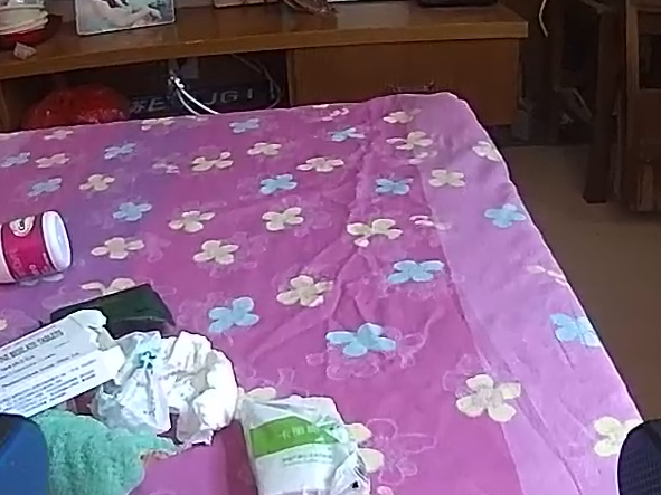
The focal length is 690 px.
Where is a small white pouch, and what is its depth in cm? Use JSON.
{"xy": [299, 453], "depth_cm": 33.3}
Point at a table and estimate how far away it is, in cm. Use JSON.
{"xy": [430, 212], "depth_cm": 59.7}
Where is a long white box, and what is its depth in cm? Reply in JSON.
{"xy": [2, 397], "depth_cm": 30.1}
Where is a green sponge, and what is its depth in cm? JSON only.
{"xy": [81, 464], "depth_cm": 29.4}
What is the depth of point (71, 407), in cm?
32.8
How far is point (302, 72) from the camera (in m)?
1.516
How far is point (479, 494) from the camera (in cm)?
32.4
